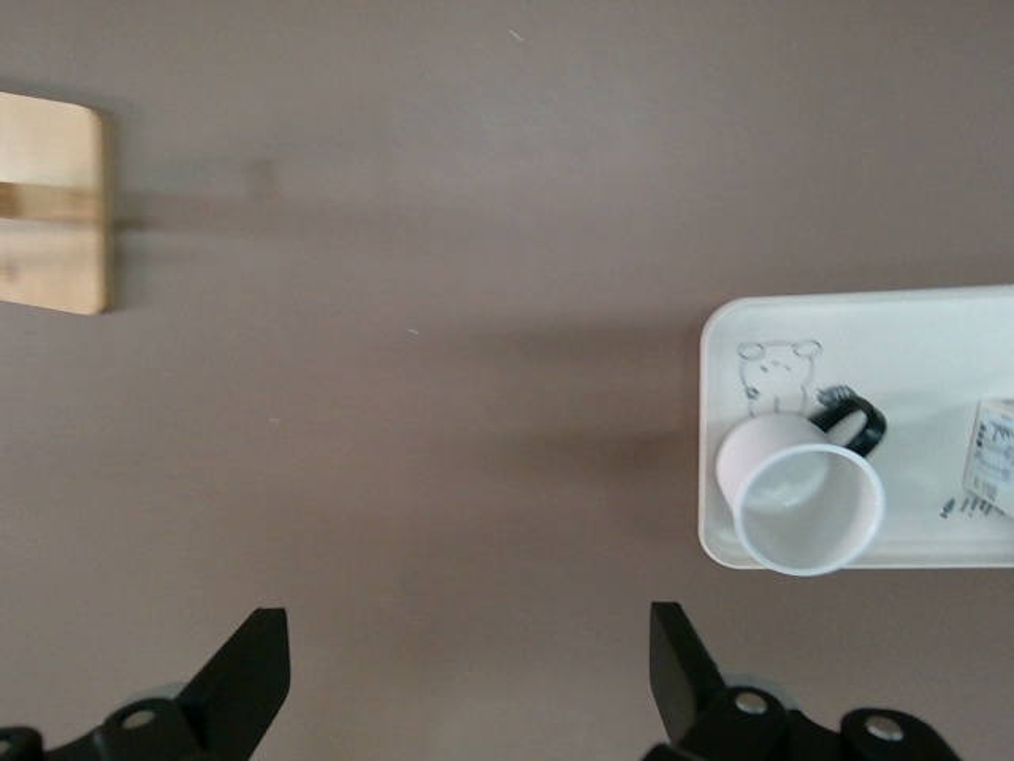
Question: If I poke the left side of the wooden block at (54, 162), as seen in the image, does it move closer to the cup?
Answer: Yes.

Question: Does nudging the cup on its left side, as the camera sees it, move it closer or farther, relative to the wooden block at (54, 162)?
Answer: Farther.

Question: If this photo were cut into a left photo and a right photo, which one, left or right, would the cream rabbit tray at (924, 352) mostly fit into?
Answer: Right.

